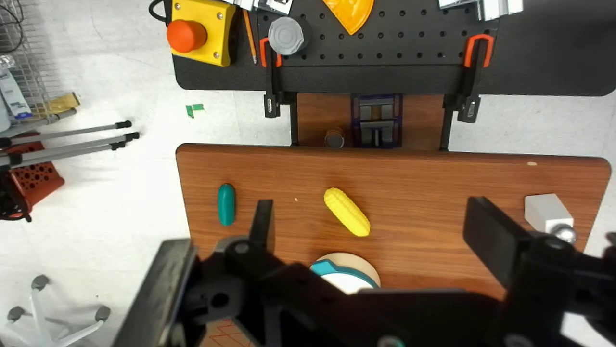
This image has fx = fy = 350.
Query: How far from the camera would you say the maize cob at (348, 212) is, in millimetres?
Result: 500 millimetres
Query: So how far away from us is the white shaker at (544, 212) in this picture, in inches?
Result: 17.4 inches
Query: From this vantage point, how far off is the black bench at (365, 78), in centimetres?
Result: 50.0 centimetres
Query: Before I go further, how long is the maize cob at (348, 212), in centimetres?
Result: 9.1 centimetres
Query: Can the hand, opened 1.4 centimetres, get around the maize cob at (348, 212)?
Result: no
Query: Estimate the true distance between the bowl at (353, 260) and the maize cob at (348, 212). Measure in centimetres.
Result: 9.8 centimetres
